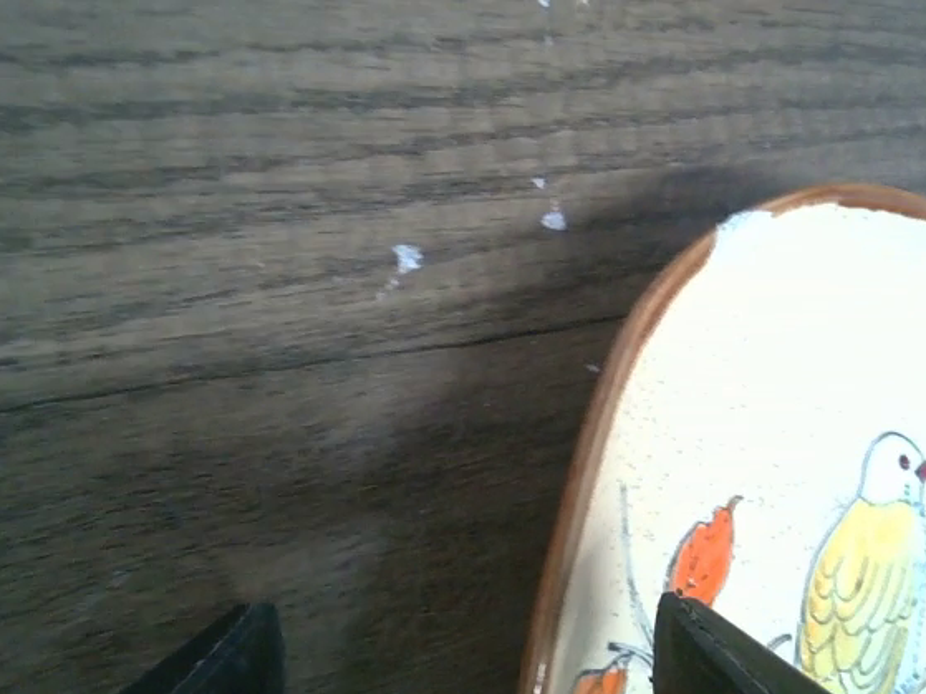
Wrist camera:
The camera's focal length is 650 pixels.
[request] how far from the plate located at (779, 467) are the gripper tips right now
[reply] 3.1 inches.
